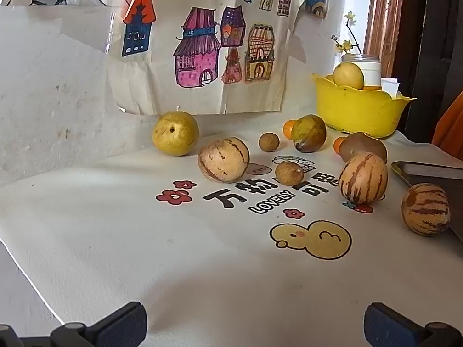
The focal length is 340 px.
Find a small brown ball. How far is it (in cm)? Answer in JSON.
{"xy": [289, 172], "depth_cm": 34.2}
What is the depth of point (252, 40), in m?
0.48
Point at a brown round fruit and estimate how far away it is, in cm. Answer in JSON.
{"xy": [426, 214], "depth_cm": 27.3}
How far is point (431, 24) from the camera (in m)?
0.75
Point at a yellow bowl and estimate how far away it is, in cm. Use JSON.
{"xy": [368, 110], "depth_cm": 57.5}
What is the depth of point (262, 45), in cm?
50.6
